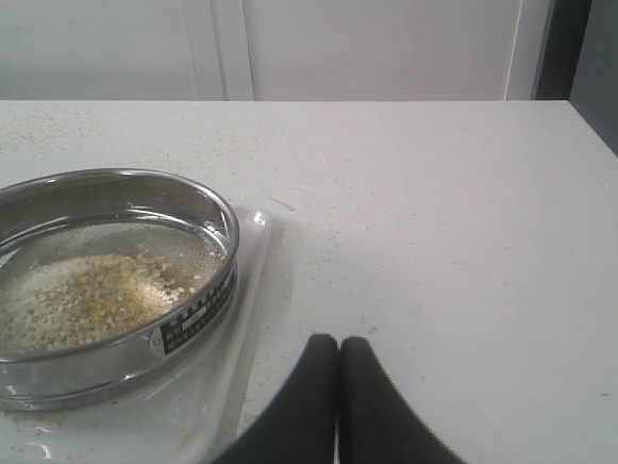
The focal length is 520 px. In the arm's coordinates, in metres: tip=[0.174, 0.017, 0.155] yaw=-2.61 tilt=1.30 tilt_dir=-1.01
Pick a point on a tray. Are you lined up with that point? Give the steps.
Tray: at (160, 436)
Going straight down, the gripper lands: below the picture
Offset right in the picture ≈ -0.115 m
Offset up in the picture ≈ 0.100 m
Picture right, in the arm's axes = (cos(yaw), sin(yaw)) = (cos(-2.61), sin(-2.61)) = (-0.862, -0.507)
Picture up, in the arm's axes = (-sin(yaw), cos(yaw)) = (0.507, -0.862)
Move = offset right × picture right + offset up × picture up = -0.115 × (-0.862, -0.507) + 0.100 × (0.507, -0.862) = (0.150, -0.028) m
Goal = tip + move = (0.174, 0.017) + (0.150, -0.028) = (0.324, -0.011) m
Length of the move = √(0.150² + (-0.028)²) = 0.153 m
Lined up (within 0.02 m)? 0.153 ≥ 0.02, so no
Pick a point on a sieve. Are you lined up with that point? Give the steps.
Sieve: at (202, 308)
Going straight down, the gripper lands: below the picture
Offset right in the picture ≈ -0.098 m
Offset up in the picture ≈ 0.169 m
Picture right, in the arm's axes = (cos(yaw), sin(yaw)) = (cos(-2.61), sin(-2.61)) = (-0.862, -0.507)
Picture up, in the arm's axes = (-sin(yaw), cos(yaw)) = (0.507, -0.862)
Move = offset right × picture right + offset up × picture up = -0.098 × (-0.862, -0.507) + 0.169 × (0.507, -0.862) = (0.170, -0.096) m
Goal = tip + move = (0.174, 0.017) + (0.170, -0.096) = (0.344, -0.079) m
Length of the move = √(0.170² + (-0.096)²) = 0.195 m
Lined up (within 0.02 m)? 0.195 ≥ 0.02, so no
